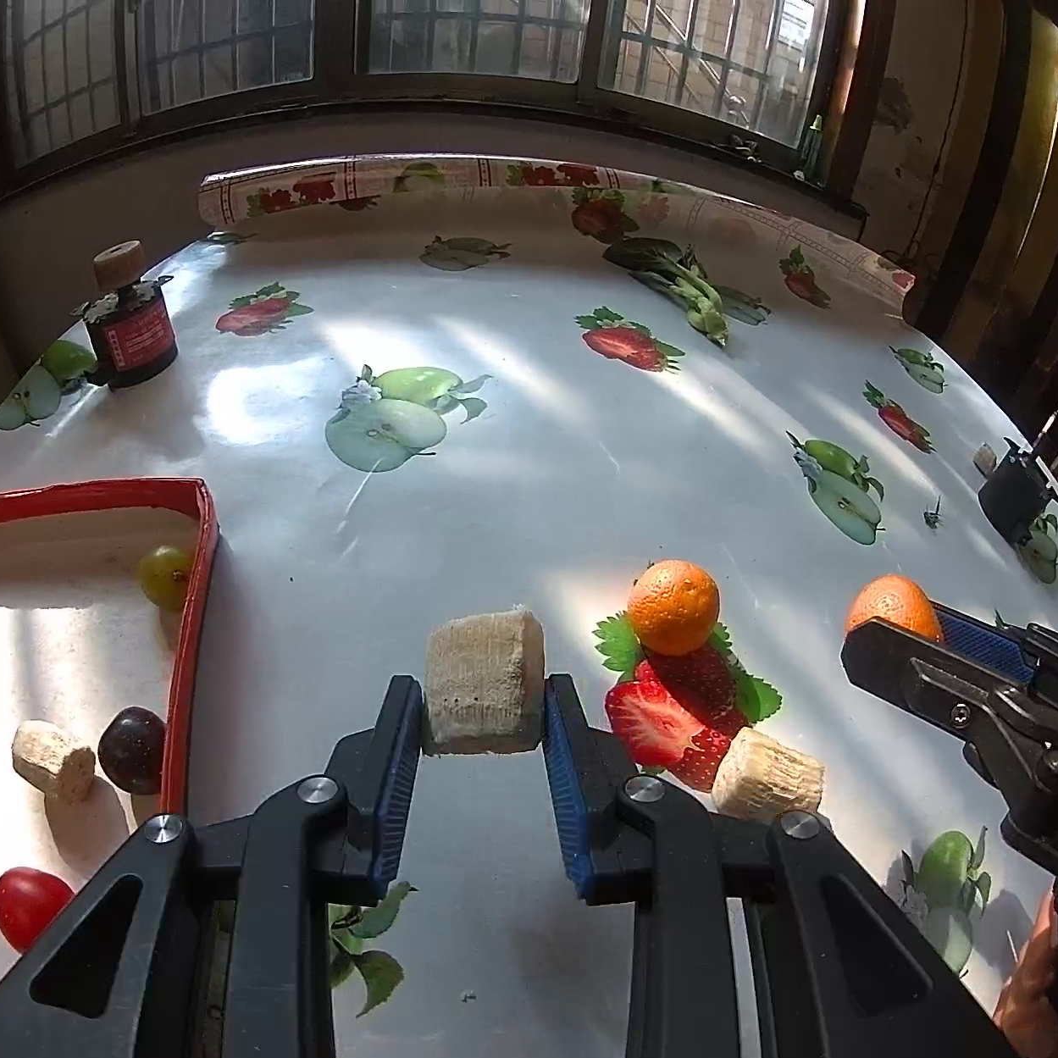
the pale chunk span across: 0.026 metres
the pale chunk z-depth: 0.108 metres
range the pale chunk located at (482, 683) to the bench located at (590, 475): 0.159 metres
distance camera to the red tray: 0.147 metres
